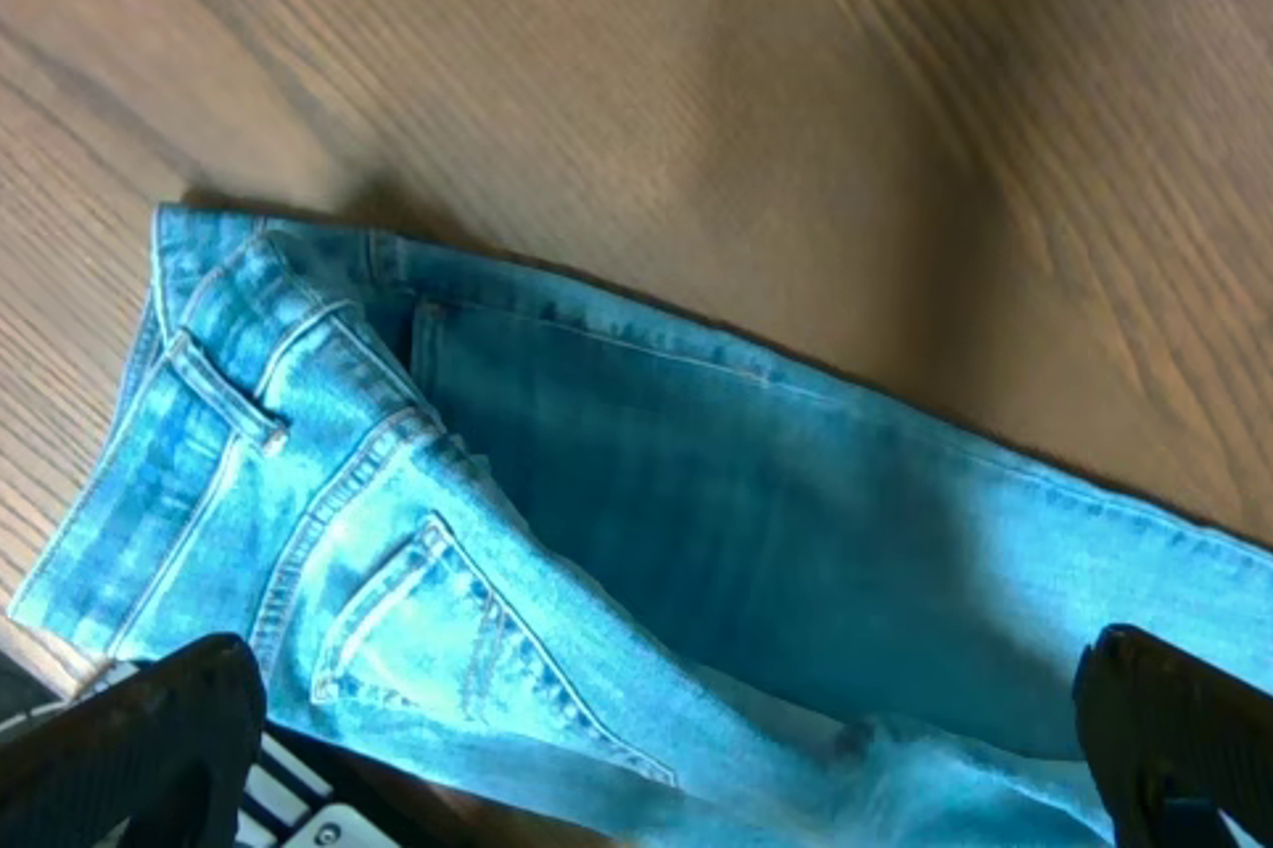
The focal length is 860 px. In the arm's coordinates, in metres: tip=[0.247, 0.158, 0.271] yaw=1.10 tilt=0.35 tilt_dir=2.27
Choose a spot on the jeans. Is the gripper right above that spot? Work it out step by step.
Jeans: at (487, 611)
Going straight down, the gripper lands at: (577, 362)
Error right in the picture ≈ -0.034 m
Error up in the picture ≈ -0.072 m
Picture right, in the arm's axes = (cos(yaw), sin(yaw)) = (cos(1.10), sin(1.10)) = (0.454, 0.891)
Picture up, in the arm's axes = (-sin(yaw), cos(yaw)) = (-0.891, 0.454)
Move = error right × picture right + error up × picture up = -0.034 × (0.454, 0.891) + (-0.072) × (-0.891, 0.454) = (0.049, -0.063) m
New position = tip + move = (0.247, 0.158) + (0.049, -0.063) = (0.296, 0.095) m
Length of the move = √(0.049² + (-0.063)²) = 0.080 m
Lined up (within 0.02 m)? 0.080 ≥ 0.02, so no
